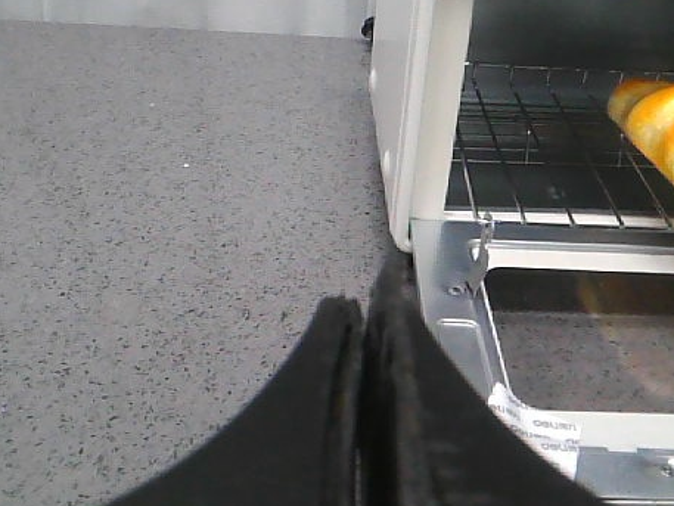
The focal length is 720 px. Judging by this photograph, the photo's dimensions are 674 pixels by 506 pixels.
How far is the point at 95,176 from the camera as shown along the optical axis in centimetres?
48.1

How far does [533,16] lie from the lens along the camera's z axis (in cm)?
56.4

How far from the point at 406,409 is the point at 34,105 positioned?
547 millimetres

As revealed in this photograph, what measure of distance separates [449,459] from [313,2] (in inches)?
26.90

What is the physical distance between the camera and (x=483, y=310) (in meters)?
0.330

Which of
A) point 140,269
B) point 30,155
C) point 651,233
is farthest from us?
point 30,155

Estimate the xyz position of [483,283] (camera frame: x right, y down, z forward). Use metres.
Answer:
(0.070, 0.015, 0.346)

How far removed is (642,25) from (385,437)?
57.5 cm

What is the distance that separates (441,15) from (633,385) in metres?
0.196

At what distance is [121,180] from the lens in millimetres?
477

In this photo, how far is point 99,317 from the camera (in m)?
0.374

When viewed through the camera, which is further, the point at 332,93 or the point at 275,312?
the point at 332,93

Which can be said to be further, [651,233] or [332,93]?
[332,93]

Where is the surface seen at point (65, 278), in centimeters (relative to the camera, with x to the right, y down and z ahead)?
(-14.4, 1.3, 39.8)

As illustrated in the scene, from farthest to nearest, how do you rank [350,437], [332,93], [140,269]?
[332,93], [140,269], [350,437]

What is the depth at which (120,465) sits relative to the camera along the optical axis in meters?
0.305

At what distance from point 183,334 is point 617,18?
429 millimetres

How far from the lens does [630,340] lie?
373 millimetres

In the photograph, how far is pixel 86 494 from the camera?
0.294 metres

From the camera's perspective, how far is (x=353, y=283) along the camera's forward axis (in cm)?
40.2

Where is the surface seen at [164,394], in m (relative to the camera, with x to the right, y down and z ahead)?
(-0.076, 0.062, 0.335)
